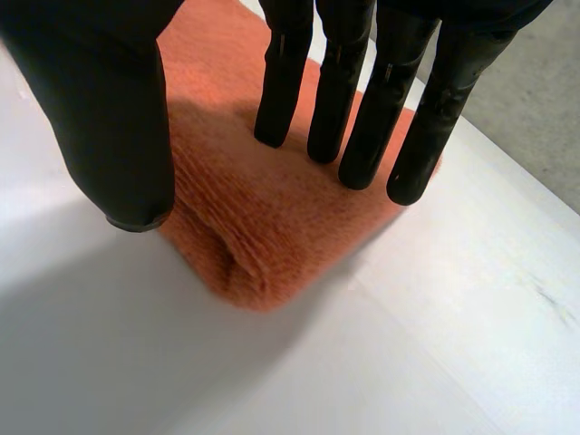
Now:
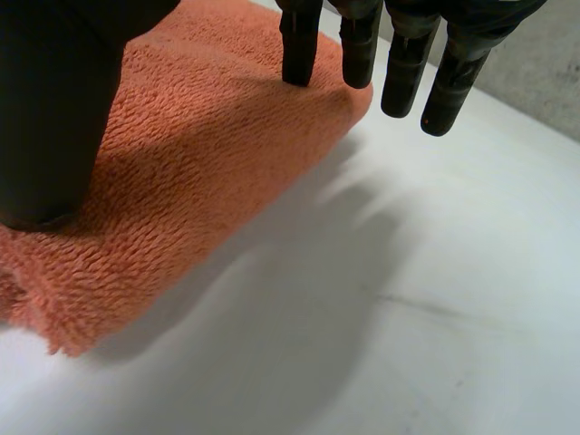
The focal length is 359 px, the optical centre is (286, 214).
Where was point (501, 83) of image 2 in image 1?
[426, 67]
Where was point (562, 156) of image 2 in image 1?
[457, 130]
